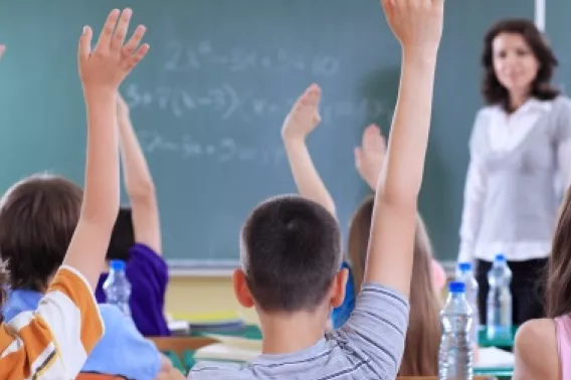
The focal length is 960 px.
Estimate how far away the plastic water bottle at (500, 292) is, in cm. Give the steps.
Endpoints: (499, 253), (499, 341)
Actual size ≈ 39.0 cm
Size in the image = 341 − 253 = 88 px
Distance = focal length × actual size / size in the image = 960 × 39.0 / 88 = 425.5 cm
